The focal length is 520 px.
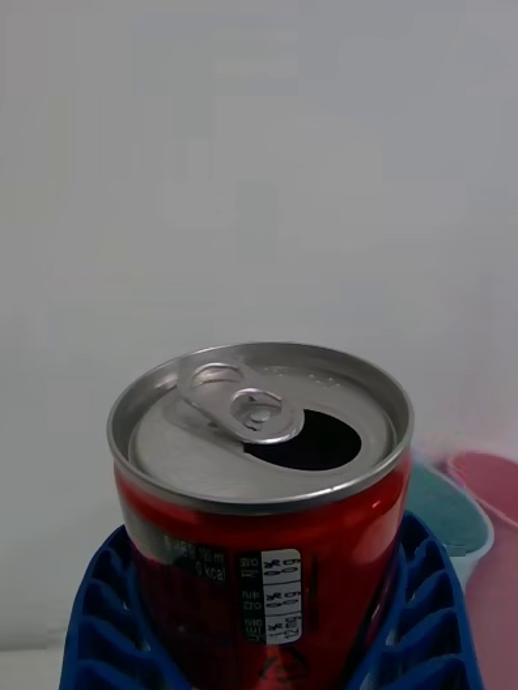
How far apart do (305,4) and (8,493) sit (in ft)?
1.341

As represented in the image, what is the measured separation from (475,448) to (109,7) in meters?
0.497

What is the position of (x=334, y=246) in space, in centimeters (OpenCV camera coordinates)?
(6.0, -7.8, 40.5)

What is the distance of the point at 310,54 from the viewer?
357mm

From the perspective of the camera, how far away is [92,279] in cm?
35.8

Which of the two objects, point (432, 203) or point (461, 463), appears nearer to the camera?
point (432, 203)

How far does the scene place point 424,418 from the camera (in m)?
0.492

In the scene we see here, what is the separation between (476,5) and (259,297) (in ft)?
0.903

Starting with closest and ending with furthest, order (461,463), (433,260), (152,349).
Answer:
1. (152,349)
2. (433,260)
3. (461,463)

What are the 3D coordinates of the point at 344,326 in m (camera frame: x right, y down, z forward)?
(0.072, -0.016, 0.431)

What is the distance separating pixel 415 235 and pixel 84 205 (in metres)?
0.259

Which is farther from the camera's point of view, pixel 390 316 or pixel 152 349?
pixel 390 316

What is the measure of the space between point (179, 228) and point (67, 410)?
158 mm

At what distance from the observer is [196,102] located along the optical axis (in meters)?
0.344

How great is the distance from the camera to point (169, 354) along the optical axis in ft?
1.283

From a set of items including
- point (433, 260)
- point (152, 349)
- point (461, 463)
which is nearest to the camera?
point (152, 349)

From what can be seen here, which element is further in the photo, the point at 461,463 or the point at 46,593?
the point at 461,463

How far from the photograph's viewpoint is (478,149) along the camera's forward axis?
41.9 centimetres

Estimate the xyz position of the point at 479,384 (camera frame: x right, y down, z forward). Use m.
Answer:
(0.218, 0.039, 0.500)

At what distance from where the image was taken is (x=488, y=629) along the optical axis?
41.7cm

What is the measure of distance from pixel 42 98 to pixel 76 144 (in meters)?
0.031

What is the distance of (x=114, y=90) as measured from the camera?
0.328m

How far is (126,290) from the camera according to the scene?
36.7 cm
